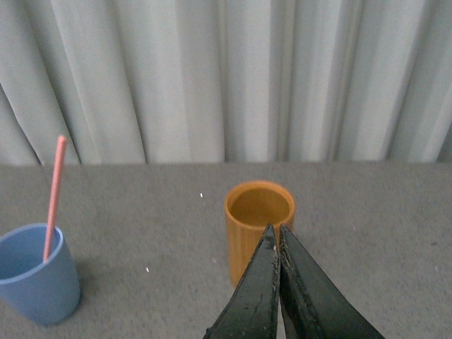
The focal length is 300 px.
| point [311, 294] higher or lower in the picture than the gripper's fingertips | lower |
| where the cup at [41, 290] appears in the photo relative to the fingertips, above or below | below |
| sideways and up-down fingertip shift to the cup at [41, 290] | left 21.7 cm, down 19.9 cm |
